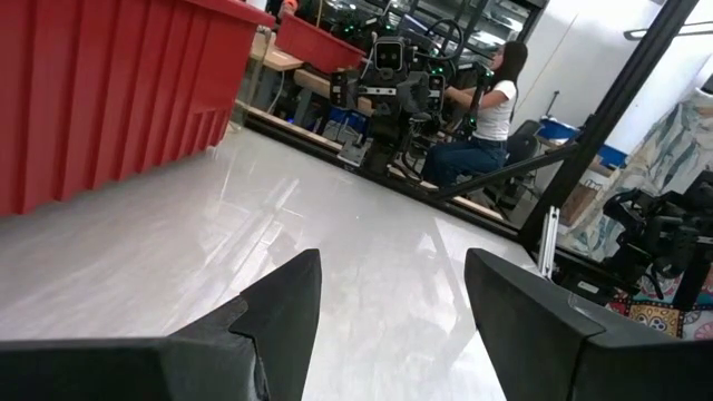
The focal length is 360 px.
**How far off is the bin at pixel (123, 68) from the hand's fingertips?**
About 31.3 cm.

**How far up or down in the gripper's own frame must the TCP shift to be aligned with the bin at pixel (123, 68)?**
Up 6.1 cm.

